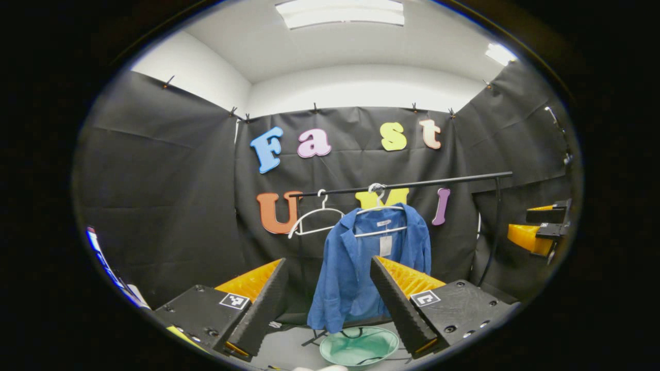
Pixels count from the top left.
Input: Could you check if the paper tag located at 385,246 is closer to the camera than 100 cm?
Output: yep
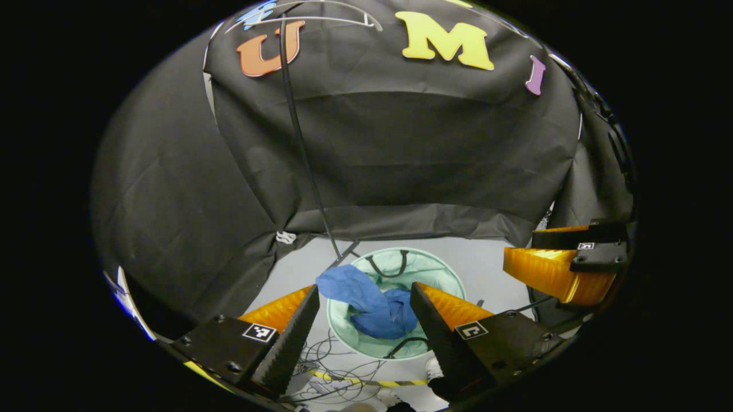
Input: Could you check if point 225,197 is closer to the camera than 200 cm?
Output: yep
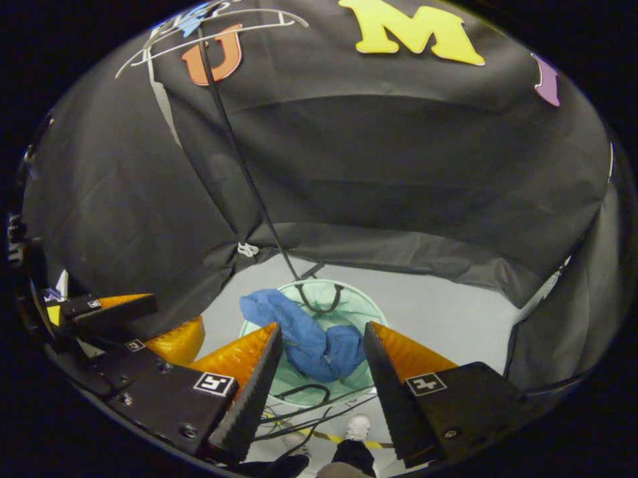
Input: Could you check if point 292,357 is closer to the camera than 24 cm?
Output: nope
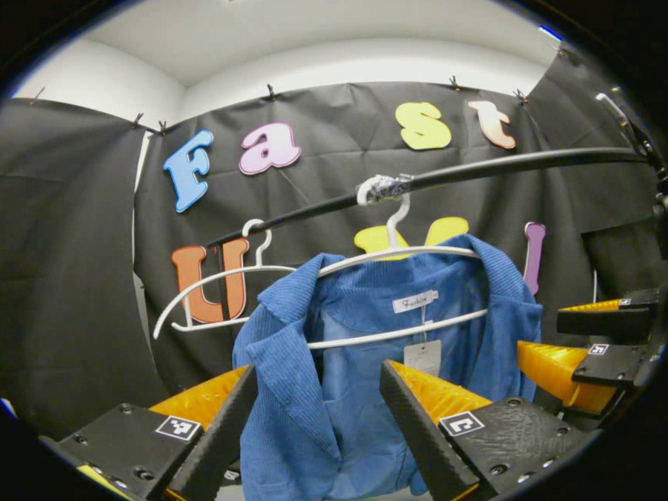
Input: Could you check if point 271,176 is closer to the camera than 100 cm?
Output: yep
